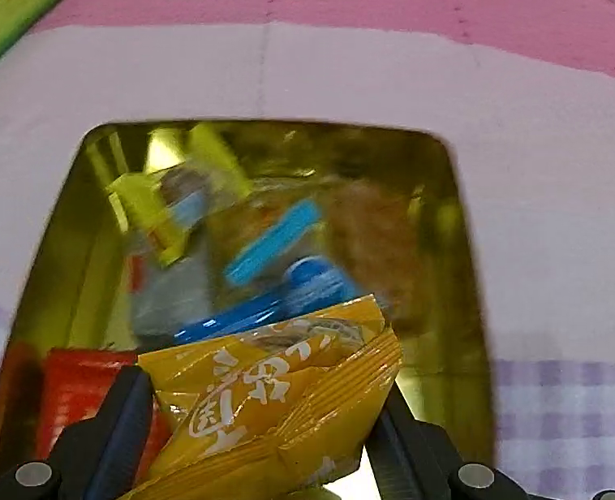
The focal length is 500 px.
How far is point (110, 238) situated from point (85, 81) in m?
0.149

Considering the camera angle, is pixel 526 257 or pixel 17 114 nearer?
pixel 526 257

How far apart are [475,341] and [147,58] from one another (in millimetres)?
295

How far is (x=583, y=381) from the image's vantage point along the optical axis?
21.9 centimetres

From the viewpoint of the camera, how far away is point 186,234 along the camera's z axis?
21.1 cm

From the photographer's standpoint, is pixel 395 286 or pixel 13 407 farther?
pixel 395 286

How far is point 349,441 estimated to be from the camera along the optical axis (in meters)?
0.098

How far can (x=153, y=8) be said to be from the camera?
37.2 cm

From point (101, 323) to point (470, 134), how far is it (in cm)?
24.4

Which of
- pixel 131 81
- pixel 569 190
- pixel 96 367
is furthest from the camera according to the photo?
pixel 131 81

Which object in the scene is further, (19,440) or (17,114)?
(17,114)

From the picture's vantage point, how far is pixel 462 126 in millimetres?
306

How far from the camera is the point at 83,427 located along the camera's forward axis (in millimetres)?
85

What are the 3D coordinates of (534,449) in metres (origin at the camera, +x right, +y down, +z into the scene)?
(0.107, 0.091, 0.201)

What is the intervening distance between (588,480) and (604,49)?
368 mm

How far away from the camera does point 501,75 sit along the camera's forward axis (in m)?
0.339

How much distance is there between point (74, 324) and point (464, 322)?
0.177 meters

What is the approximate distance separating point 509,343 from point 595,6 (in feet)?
1.314

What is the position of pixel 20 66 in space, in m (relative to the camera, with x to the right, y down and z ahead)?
(-0.227, -0.150, 0.334)

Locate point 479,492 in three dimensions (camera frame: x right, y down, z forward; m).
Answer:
(0.030, 0.041, 0.074)

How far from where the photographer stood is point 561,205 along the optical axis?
27.6 cm

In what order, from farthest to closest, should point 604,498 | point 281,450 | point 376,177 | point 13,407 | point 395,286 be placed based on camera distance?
1. point 376,177
2. point 395,286
3. point 13,407
4. point 281,450
5. point 604,498

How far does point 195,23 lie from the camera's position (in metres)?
0.359
